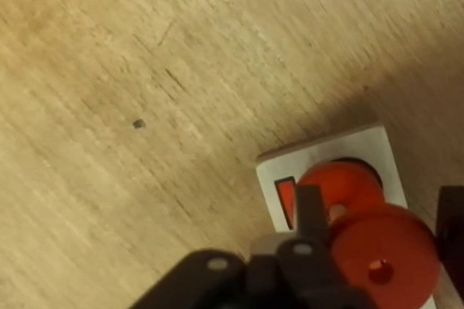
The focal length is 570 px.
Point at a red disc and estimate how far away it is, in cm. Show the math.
Location: (386, 259)
Endpoints: (347, 214), (430, 297)
Apparent size = sqrt((430 - 347)^2 + (297 - 214)^2) = 117 px
Real size: about 3.2 cm
Depth = focal length * real size / apparent size = 570 * 3.2 / 117 = 15.6 cm
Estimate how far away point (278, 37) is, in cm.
22.8
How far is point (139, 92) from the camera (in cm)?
23.3
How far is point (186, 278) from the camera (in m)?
0.113
